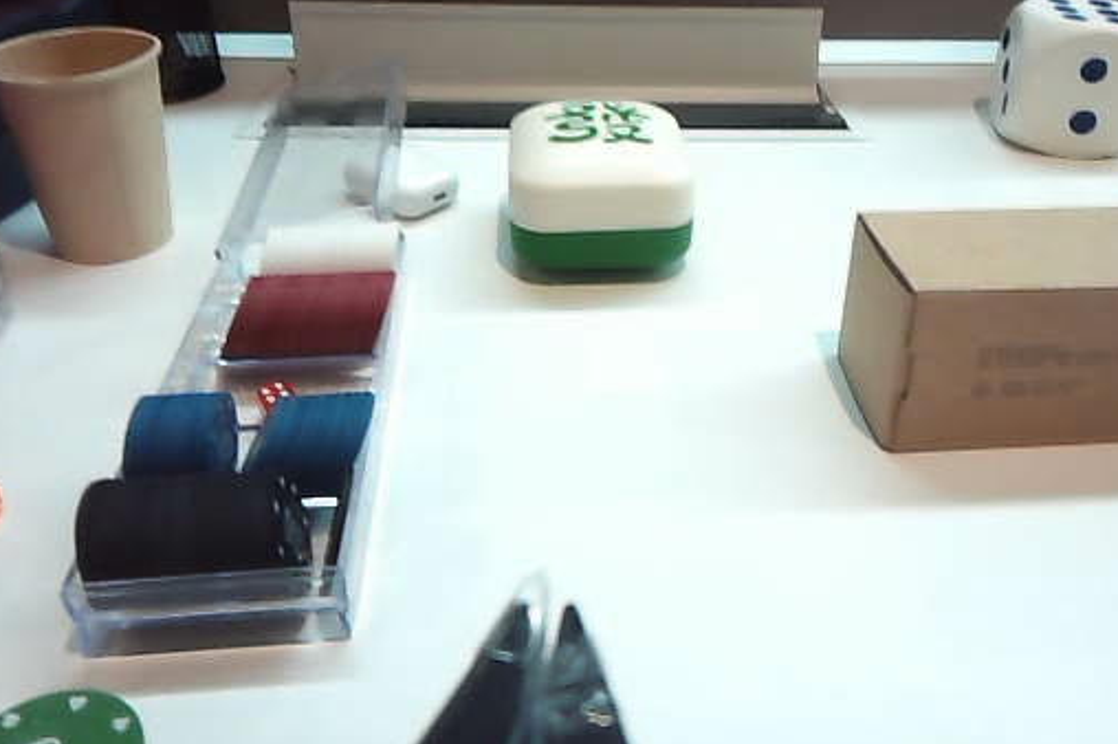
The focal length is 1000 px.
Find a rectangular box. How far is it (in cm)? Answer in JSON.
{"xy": [1101, 322], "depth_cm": 35.0}
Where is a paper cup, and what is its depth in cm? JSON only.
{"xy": [80, 139], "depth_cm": 43.4}
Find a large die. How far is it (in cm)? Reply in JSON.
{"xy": [1079, 71], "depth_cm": 59.0}
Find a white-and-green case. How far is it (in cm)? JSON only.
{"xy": [599, 186], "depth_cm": 44.2}
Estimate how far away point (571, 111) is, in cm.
49.2
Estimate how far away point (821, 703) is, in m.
0.273
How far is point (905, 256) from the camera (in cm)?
36.1
